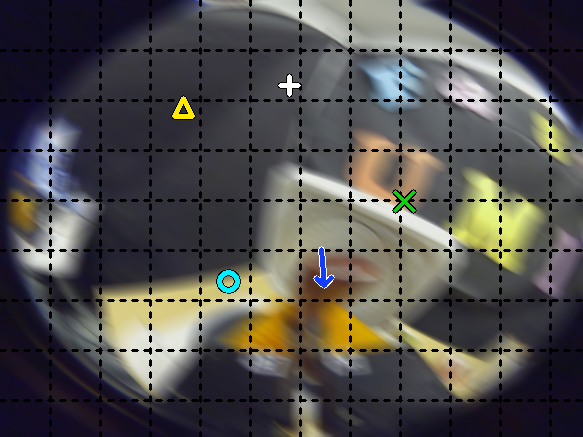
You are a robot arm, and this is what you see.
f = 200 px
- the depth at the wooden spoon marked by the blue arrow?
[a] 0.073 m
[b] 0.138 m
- [a] 0.073 m
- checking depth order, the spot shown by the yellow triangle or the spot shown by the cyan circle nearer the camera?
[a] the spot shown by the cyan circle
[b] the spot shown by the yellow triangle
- [a] the spot shown by the cyan circle
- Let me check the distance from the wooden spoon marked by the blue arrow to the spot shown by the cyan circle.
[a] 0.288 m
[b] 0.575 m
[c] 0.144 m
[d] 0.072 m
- [b] 0.575 m
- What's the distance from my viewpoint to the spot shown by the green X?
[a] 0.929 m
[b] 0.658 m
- [b] 0.658 m
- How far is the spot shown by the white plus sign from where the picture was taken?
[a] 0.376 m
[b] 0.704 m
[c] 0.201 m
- [b] 0.704 m
